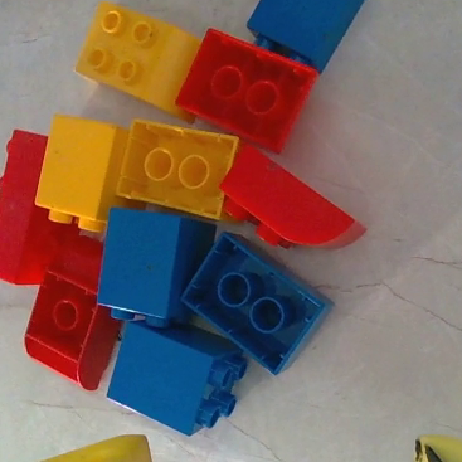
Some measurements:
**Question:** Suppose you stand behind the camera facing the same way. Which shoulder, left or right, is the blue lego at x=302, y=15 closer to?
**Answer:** right

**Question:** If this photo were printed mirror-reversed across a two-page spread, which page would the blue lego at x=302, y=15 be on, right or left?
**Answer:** left

